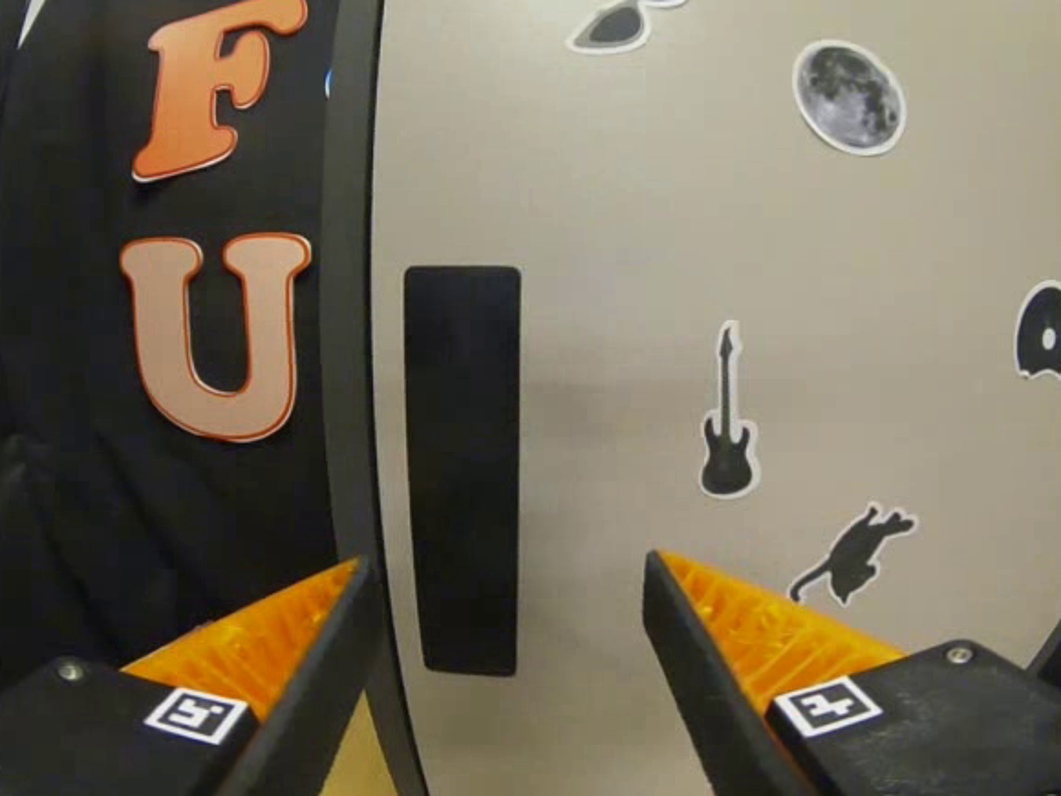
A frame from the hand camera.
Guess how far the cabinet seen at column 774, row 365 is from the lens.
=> 19.3 centimeters
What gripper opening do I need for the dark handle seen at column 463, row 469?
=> 3.9 centimeters
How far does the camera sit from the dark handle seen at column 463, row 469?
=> 20.0 centimeters
